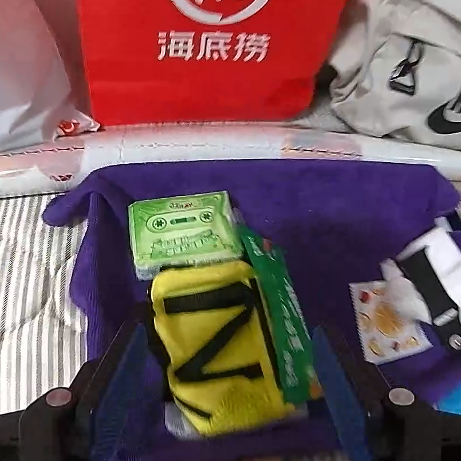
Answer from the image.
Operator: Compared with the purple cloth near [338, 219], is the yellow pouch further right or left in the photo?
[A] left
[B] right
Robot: [A] left
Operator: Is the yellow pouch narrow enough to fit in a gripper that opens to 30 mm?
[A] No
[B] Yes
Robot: [A] No
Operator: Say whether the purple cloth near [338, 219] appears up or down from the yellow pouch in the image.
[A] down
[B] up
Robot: [B] up
